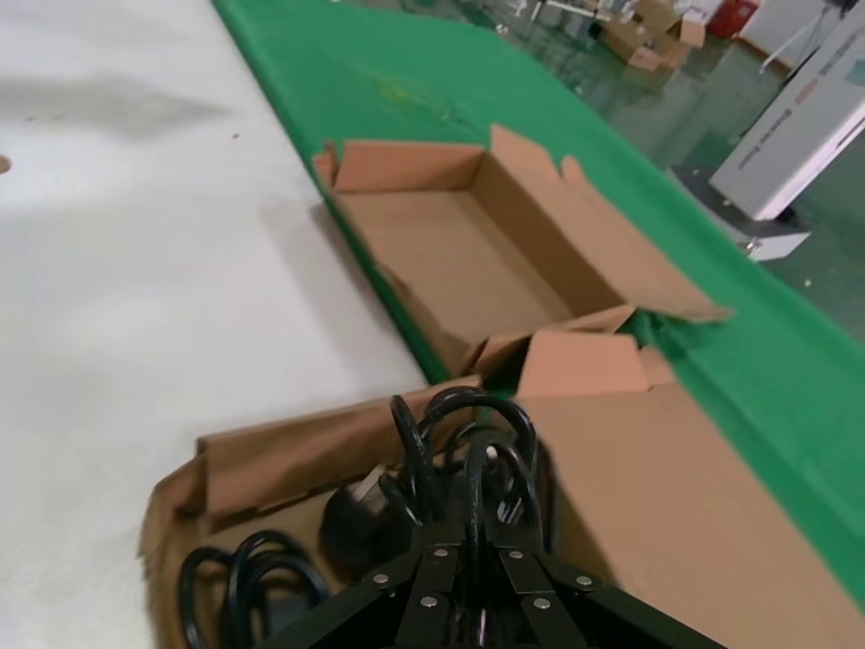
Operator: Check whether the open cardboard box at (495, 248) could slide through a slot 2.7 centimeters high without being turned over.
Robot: No
